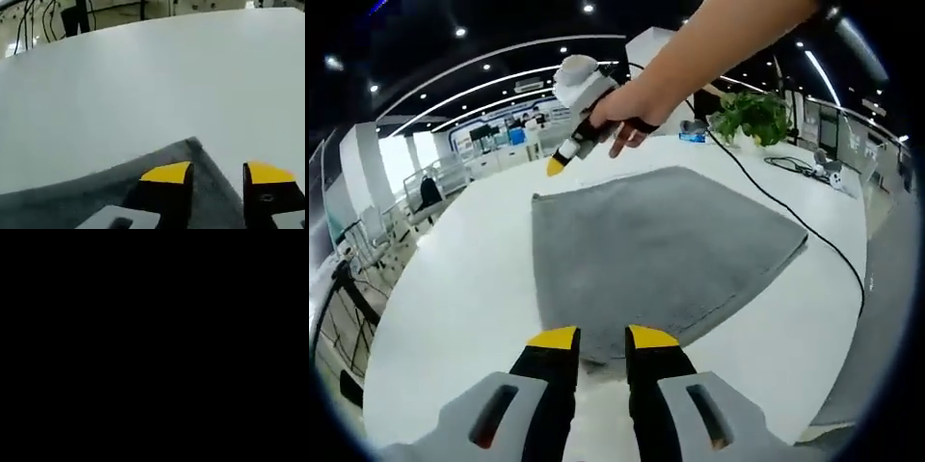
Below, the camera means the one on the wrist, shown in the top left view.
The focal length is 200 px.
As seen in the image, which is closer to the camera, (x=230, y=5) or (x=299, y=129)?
(x=299, y=129)

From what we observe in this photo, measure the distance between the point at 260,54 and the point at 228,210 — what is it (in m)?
0.314

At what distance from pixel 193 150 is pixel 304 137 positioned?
15.9 cm

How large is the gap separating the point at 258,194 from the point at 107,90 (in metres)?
0.253

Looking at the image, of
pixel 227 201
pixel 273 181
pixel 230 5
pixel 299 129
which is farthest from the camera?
pixel 230 5

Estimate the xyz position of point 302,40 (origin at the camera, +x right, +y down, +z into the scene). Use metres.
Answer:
(0.389, -0.188, 0.387)

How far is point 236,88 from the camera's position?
0.283 meters

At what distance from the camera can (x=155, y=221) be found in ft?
0.217

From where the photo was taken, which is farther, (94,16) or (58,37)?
(94,16)

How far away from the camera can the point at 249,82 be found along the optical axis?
0.947 ft

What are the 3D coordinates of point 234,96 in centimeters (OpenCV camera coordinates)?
(11.7, -2.5, 27.1)

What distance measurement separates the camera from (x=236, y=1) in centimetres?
254.9

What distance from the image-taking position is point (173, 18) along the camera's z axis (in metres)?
0.452

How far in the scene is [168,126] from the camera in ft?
0.807

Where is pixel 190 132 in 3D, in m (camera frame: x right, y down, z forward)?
(0.045, 0.022, 0.238)

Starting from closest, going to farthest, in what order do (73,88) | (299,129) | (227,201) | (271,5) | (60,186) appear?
1. (227,201)
2. (60,186)
3. (299,129)
4. (73,88)
5. (271,5)

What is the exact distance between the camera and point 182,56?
343 millimetres

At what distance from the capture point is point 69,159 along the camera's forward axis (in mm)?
220

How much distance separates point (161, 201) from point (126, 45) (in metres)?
0.340

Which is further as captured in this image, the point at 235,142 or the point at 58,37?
the point at 58,37

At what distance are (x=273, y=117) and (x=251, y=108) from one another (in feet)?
0.111

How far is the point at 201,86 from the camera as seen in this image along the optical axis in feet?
0.949

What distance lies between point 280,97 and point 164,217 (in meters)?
0.280
